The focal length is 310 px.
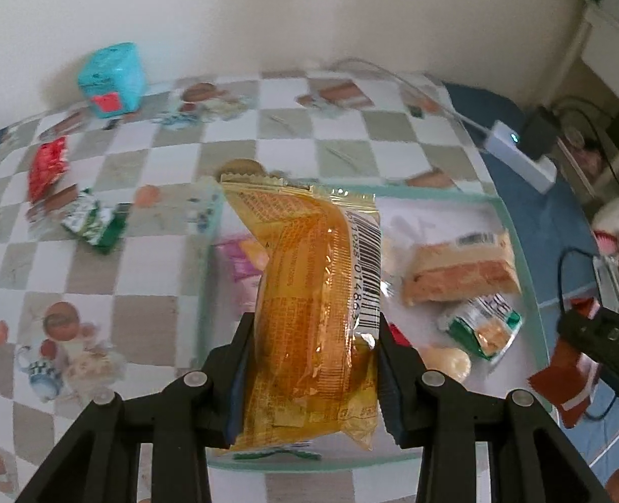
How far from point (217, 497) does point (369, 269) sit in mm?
213

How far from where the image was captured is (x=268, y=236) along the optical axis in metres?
0.113

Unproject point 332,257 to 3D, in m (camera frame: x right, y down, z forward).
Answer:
(0.007, 0.002, 0.101)

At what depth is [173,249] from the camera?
26.6cm

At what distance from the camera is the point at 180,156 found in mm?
318

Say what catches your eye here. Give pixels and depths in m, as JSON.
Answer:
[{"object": "green packet", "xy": [97, 223], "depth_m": 0.244}, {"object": "teal cube box", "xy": [110, 79], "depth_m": 0.289}, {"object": "pink packet", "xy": [239, 258], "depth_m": 0.223}, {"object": "sandwich-cracker pack", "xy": [461, 273], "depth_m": 0.216}, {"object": "long orange-yellow snack packet", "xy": [312, 299], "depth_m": 0.096}, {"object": "red packet", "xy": [48, 167], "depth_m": 0.258}]

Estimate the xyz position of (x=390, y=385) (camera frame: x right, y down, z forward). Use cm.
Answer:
(2.3, 3.8, 8.1)

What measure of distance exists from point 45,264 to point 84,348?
11.4 centimetres

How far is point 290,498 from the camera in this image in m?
0.178

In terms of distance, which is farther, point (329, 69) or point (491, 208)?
point (329, 69)

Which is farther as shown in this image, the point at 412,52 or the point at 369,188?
the point at 412,52

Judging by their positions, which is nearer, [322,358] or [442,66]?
[322,358]

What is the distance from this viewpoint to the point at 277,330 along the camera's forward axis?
0.314 feet

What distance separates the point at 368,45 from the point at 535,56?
1.100ft

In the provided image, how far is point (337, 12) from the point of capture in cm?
33.2

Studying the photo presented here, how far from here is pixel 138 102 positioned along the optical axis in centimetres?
35.7

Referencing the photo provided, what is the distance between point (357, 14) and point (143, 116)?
33.0 cm

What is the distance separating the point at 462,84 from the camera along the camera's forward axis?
44.3 centimetres
